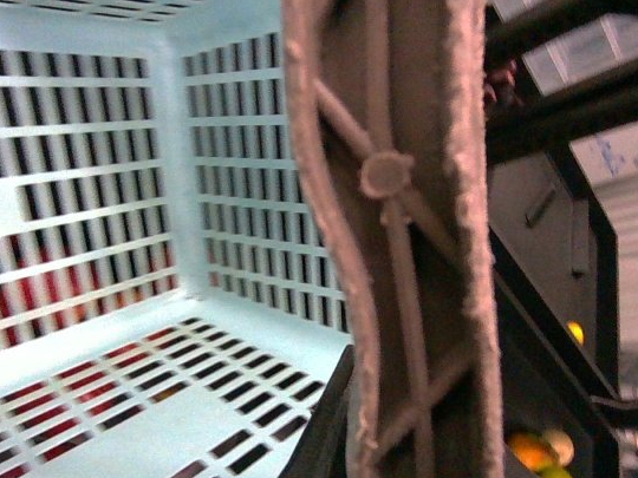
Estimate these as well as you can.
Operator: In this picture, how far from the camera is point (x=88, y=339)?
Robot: 0.313 m.
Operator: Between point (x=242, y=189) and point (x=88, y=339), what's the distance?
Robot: 0.142 m.
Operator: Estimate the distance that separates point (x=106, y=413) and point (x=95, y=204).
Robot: 0.131 m.
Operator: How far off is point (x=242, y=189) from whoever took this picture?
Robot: 0.319 m.
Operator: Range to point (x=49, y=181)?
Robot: 0.289 m.
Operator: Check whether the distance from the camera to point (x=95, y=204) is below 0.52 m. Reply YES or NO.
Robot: YES.
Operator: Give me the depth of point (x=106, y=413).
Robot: 0.263 m.
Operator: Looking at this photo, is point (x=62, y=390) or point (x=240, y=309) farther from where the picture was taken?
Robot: Point (x=240, y=309).
